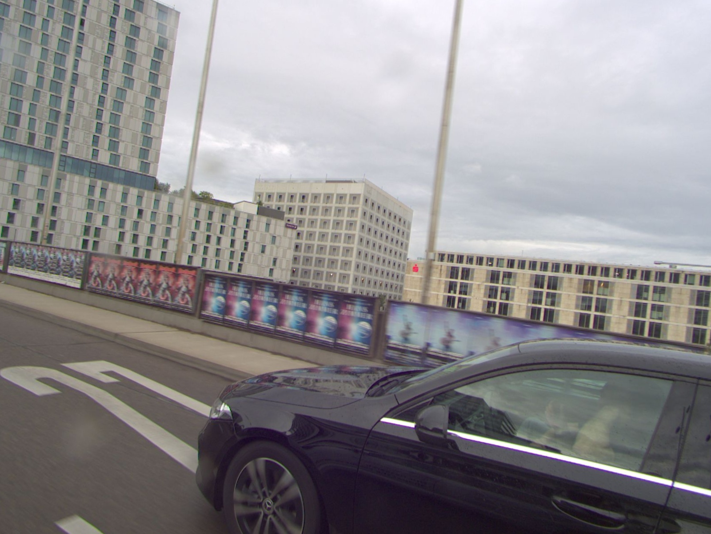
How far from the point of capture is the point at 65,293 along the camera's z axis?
1086 centimetres

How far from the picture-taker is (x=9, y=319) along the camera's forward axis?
8.14 metres

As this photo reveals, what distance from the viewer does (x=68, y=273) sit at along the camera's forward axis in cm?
1079

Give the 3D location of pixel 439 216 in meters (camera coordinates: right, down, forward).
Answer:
(1.31, -0.75, 6.90)

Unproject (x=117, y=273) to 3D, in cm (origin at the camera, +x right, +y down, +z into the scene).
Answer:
(-540, 14, 982)

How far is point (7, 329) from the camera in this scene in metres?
7.19

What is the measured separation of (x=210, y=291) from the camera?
839cm

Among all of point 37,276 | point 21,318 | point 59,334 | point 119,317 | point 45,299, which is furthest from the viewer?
point 37,276

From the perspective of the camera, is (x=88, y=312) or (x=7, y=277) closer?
(x=88, y=312)

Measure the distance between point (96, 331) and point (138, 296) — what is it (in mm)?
1803

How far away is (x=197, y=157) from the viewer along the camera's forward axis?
9.83 m

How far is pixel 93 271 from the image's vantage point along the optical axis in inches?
405

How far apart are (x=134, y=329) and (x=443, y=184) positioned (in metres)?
6.21

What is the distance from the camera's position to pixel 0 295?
33.6ft

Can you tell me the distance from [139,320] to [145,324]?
46 centimetres

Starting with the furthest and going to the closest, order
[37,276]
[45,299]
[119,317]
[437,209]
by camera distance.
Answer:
[37,276] → [45,299] → [119,317] → [437,209]

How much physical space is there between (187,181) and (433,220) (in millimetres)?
5789

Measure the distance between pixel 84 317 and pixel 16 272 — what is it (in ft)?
17.4

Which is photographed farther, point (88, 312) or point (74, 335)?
point (88, 312)

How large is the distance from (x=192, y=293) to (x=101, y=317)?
216cm

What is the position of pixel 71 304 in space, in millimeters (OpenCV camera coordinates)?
(-6837, 861, 10355)

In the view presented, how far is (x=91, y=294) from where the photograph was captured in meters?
10.4

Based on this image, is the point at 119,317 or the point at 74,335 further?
the point at 119,317
